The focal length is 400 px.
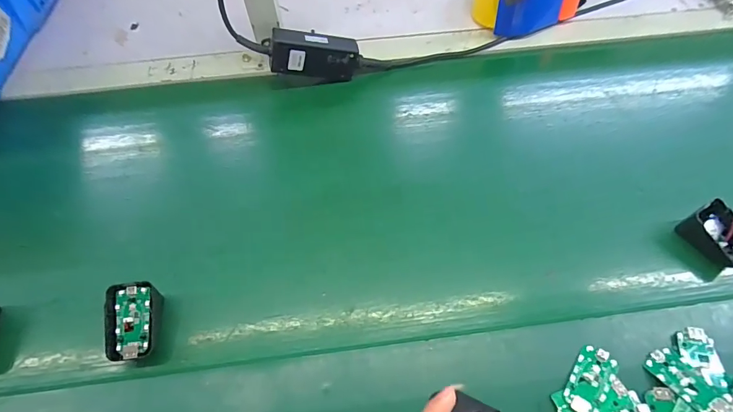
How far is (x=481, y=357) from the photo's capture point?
370mm

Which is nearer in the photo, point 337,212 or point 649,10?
point 337,212

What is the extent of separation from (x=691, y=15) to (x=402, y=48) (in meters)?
0.489

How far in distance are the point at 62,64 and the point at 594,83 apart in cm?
79.4

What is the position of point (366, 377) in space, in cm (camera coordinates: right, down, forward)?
(0.0, 15.4, 35.5)

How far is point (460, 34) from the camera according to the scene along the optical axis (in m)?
0.623

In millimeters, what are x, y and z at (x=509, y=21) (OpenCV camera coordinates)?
(215, -277, 598)

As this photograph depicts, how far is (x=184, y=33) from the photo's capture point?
651mm

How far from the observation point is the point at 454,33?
0.625 meters

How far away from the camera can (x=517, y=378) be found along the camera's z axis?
0.360 m

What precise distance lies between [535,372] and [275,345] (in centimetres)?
24.6

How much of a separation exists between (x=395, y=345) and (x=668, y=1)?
28.86 inches

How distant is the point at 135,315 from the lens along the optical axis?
0.377 meters

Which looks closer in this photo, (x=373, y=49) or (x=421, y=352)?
(x=421, y=352)

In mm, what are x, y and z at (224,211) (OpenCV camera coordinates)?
(-170, 7, 477)

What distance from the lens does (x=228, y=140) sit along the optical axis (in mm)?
553

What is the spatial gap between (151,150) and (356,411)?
410 millimetres

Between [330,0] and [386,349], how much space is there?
59.2cm

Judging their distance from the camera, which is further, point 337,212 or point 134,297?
point 337,212

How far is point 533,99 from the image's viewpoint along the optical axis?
0.560 meters

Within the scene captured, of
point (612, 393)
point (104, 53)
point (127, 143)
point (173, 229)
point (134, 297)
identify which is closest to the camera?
point (612, 393)

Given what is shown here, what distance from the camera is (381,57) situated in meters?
0.576

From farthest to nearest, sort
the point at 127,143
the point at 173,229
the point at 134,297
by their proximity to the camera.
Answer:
the point at 127,143 > the point at 173,229 > the point at 134,297
